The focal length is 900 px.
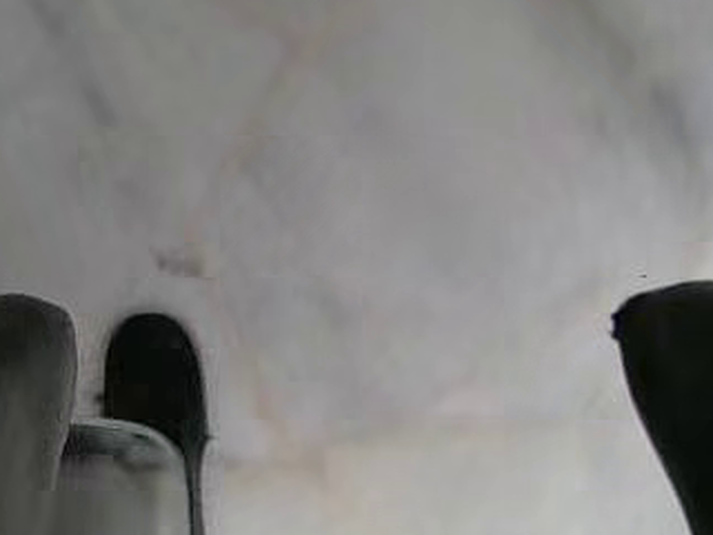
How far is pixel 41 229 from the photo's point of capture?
625mm

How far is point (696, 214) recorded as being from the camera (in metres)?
0.694

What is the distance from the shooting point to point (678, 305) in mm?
100

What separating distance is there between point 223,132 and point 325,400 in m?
0.208

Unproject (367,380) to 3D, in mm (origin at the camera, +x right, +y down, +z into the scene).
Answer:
(6, 81, 659)

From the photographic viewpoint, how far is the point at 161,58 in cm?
64.1

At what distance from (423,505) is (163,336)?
221mm

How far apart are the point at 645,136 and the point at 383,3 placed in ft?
0.705

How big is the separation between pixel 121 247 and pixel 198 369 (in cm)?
10.4

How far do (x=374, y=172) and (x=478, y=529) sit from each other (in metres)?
0.266

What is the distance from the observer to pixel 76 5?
0.633 meters

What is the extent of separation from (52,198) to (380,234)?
0.790 feet

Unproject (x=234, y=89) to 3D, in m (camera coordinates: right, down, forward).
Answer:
(-0.090, -0.131, 0.648)

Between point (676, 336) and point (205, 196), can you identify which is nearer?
point (676, 336)

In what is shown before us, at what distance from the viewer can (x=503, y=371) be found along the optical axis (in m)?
0.673

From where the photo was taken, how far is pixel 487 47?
67.5cm

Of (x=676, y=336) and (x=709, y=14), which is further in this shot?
(x=709, y=14)

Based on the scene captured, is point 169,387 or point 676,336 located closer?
point 676,336

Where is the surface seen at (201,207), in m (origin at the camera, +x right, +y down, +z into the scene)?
(-0.114, -0.044, 0.643)

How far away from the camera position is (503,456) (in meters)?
0.671

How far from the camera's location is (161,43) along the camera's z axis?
64.1cm
